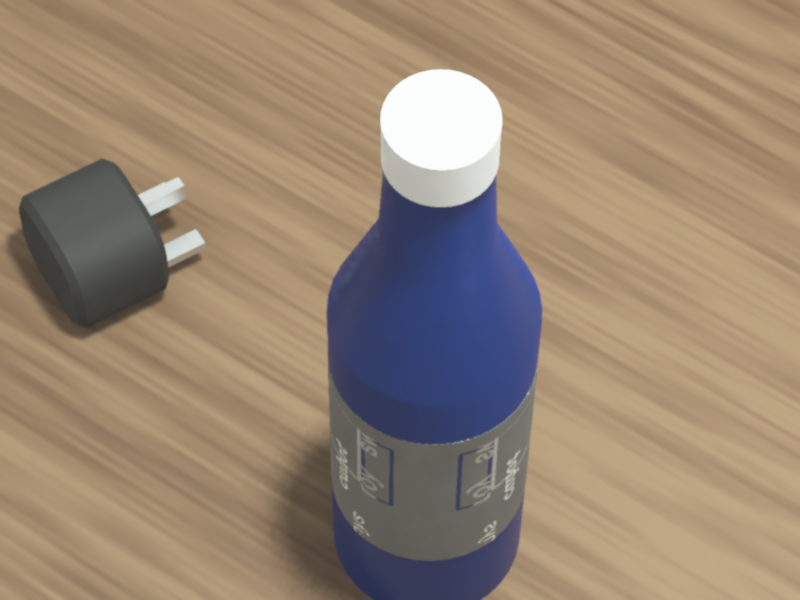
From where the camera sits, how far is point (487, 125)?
0.676m

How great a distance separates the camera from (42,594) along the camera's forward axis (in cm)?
86.2

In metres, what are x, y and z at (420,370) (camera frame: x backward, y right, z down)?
(-0.733, 0.006, 0.019)

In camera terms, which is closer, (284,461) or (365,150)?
(284,461)

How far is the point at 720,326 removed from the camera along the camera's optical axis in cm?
91.4

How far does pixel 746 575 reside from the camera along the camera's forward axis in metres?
0.867

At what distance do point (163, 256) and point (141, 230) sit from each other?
1.3cm

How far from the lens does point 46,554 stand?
869mm

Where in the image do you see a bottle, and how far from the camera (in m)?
[432,359], 0.731 m

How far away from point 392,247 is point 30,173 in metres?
0.268

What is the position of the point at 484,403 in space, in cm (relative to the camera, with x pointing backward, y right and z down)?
(-74.7, 2.3, 2.8)

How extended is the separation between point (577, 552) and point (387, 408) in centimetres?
14.5

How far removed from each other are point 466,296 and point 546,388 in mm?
188

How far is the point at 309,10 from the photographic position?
3.218 feet

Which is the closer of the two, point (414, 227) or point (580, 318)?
point (414, 227)

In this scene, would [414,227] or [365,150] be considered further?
[365,150]

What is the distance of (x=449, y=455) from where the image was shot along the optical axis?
767mm

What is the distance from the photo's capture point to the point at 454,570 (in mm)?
834
